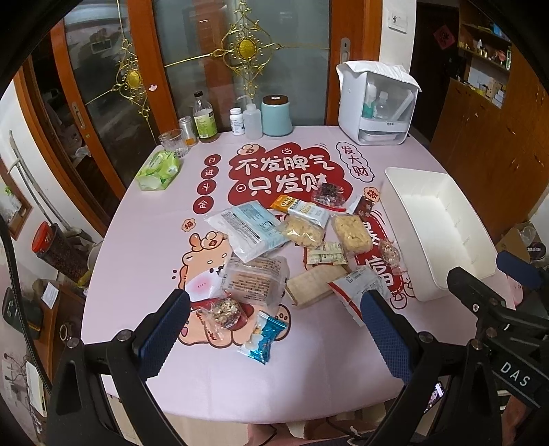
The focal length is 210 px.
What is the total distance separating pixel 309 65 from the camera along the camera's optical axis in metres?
0.588

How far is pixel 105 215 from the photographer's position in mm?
1106

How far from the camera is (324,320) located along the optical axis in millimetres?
336

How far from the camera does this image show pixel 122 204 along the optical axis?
0.545m

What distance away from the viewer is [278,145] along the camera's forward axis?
0.669 m

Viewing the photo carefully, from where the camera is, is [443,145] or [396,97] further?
[443,145]

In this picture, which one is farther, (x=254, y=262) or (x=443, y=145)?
(x=443, y=145)

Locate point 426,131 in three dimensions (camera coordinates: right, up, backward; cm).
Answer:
(221.9, 146.2, -219.6)

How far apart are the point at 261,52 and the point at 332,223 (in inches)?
25.02

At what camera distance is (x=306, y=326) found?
13.07 inches

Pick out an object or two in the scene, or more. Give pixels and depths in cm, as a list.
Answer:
- tan wafer pack (317, 283): 36.3 cm
- pale blue bag (249, 228): 41.2 cm
- pink tablecloth (144, 240): 45.7 cm
- blue-and-silver wrapper (264, 338): 30.1 cm

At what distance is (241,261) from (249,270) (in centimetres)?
2.5

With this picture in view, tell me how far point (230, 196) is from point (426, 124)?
317.7 cm

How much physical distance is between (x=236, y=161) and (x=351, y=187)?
1.147 feet

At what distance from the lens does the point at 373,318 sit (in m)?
0.093

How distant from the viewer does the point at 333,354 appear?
0.299 metres

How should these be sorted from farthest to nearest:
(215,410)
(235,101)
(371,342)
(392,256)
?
(235,101), (392,256), (371,342), (215,410)

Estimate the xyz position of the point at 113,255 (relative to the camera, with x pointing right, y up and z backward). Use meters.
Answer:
(-0.415, -0.059, -0.432)
